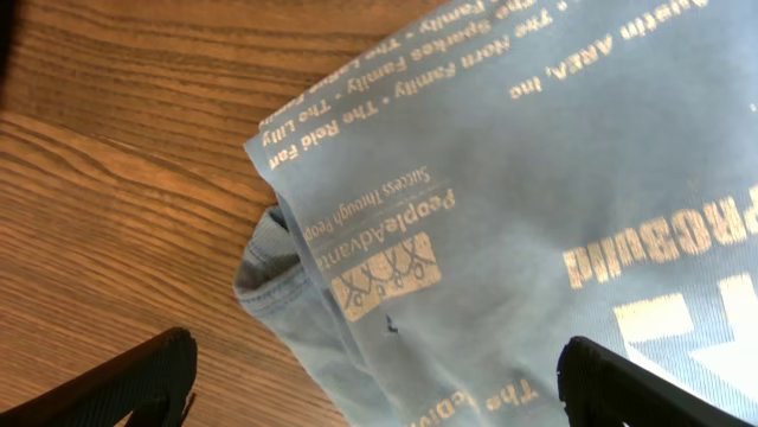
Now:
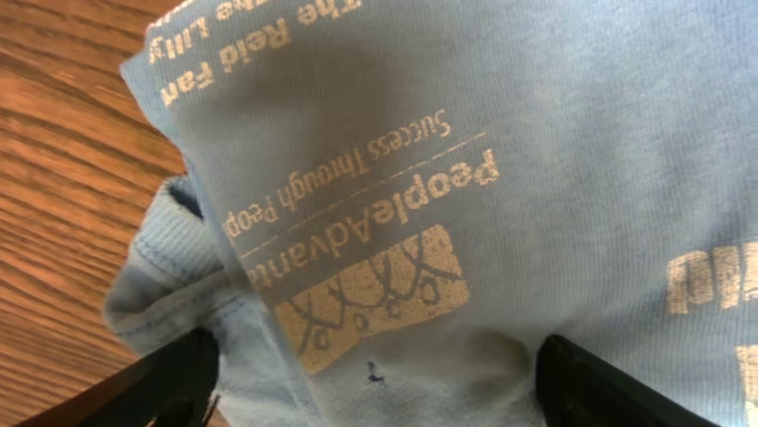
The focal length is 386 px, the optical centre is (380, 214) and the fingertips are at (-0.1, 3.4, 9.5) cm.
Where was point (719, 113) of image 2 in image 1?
[584, 166]
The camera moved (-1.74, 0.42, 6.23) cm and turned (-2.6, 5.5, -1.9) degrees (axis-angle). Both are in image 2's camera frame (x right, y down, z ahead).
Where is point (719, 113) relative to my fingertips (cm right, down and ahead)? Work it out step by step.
Same point in image 1: (584, 166)
Lens distortion: small
Corrected for the turn = (584, 166) rotated by (2.6, -5.5, 1.9) degrees = (542, 157)
Disparity in x = 542 - 719 = -177 px
Pixels from centre = 542 - 380 = 162 px
Depth = (focal length × move right - pixels from centre × move ahead) / disparity = (386 × (-1.74) - 162 × 6.23) / (-177) = (-671.64 - 1009.26) / (-177) = -1680.9 / (-177) = 9.5 cm
Right of the camera = (x - centre x) × depth / focal length = (719 - 380) × 9.5 / 386 = 8.3 cm
Down from the camera = (y - centre y) × depth / focal length = (113 - 214) × 9.5 / 386 = -2.5 cm
From the fingertips = (right, down, depth) - fingertips = (8.3, -2.5, 9.5) - (-0.1, 3.4, 9.5) = (8.4, -5.9, 0.0) cm
Between the fingers? no
